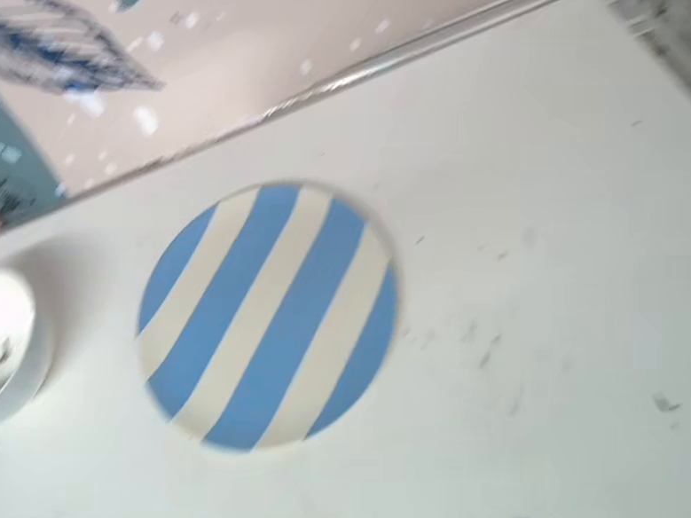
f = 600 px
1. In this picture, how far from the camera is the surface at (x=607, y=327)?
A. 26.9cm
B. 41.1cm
B.
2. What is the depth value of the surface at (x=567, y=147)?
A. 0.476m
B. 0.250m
A.
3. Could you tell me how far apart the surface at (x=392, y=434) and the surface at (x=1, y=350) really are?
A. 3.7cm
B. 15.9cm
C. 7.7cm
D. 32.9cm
D.
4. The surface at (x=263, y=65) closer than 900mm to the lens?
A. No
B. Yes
B.
